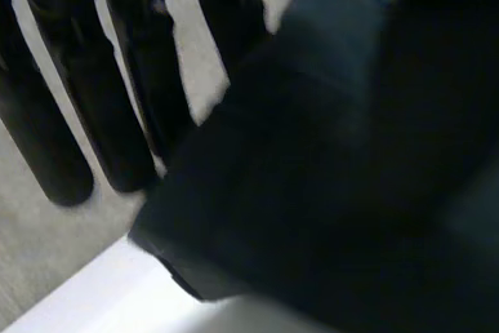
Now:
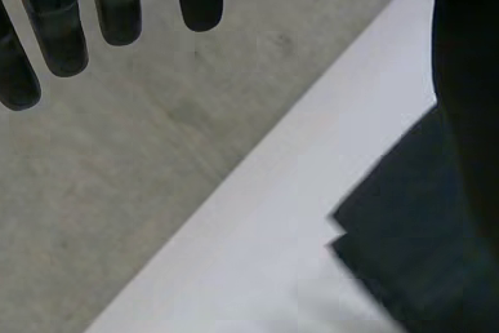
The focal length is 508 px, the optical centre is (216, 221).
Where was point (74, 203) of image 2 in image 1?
out of view
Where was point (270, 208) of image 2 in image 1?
out of view
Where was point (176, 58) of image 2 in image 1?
out of view
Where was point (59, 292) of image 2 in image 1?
out of view
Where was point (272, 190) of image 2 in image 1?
out of view
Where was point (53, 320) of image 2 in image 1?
out of view
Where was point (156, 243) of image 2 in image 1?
out of view
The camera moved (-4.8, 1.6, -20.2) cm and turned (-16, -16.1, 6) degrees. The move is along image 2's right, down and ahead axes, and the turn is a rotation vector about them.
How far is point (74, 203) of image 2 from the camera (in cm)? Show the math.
Same point in image 1: out of view, so can't triangulate
Depth ≈ 65.9 cm
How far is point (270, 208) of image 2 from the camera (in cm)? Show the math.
Same point in image 1: out of view, so can't triangulate
Depth ≈ 50.4 cm
